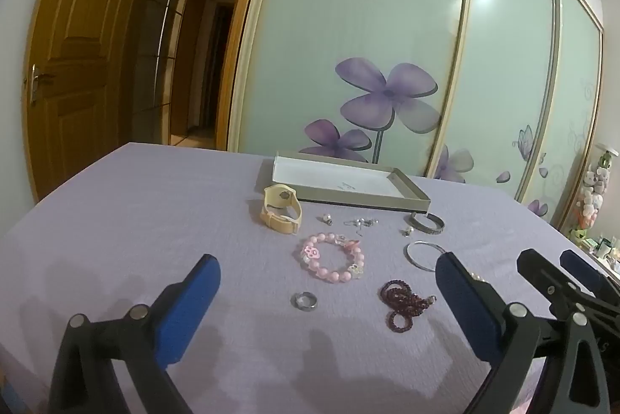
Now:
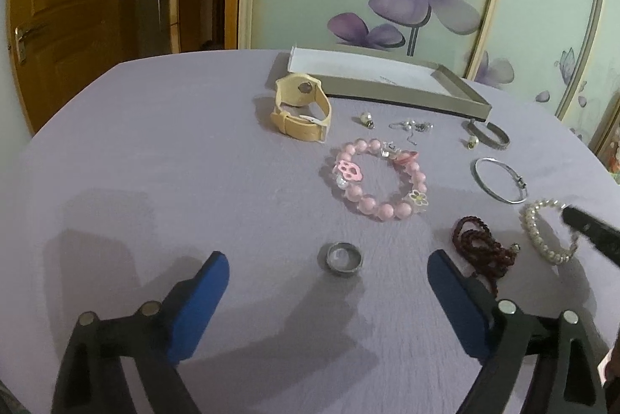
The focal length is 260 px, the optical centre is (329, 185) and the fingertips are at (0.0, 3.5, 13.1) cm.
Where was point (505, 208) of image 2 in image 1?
[427, 274]
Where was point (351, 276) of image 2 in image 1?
[309, 311]
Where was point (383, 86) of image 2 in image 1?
[343, 193]
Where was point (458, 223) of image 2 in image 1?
[385, 284]
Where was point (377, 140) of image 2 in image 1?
[332, 233]
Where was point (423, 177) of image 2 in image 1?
[363, 257]
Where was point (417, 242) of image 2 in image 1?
[355, 294]
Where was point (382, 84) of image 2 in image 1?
[342, 191]
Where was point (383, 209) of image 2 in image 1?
[332, 275]
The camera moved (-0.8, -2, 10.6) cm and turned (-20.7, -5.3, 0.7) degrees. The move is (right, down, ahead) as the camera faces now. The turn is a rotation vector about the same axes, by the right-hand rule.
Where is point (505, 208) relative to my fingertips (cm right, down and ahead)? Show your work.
Match in image 1: (427, 274)
Lens distortion: too large to triangulate
Depth by eye ≈ 19.9 cm
Right of the camera ≈ 16.2 cm
Down from the camera ≈ 2.2 cm
Offset = (right, down, depth) − fingertips = (16.2, 2.2, 19.9) − (0.0, 3.5, 13.1) = (16.2, -1.3, 6.8) cm
Between the fingers? no
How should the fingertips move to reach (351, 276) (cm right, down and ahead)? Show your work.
Match in image 1: (309, 311)
Lens distortion: too large to triangulate
Depth by eye ≈ 13.9 cm
Right of the camera ≈ 1.2 cm
Down from the camera ≈ 5.1 cm
Offset = (right, down, depth) − fingertips = (1.2, 5.1, 13.9) − (0.0, 3.5, 13.1) = (1.2, 1.6, 0.8) cm
Between the fingers? maybe
